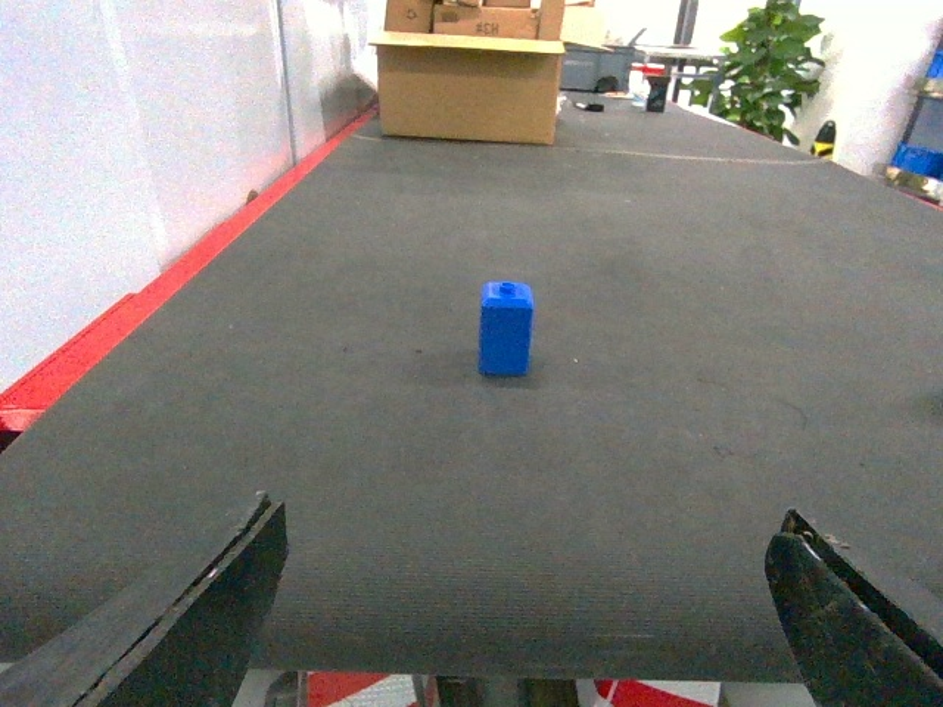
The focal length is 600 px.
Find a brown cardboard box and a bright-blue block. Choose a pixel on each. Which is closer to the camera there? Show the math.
Brown cardboard box: at (509, 22), depth ≈ 149.8 cm
Bright-blue block: at (503, 339), depth ≈ 52.9 cm
Depths: 52.9 < 149.8
Closer to the camera: bright-blue block
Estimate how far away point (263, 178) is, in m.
1.103
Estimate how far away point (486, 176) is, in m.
1.248
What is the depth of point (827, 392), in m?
0.551
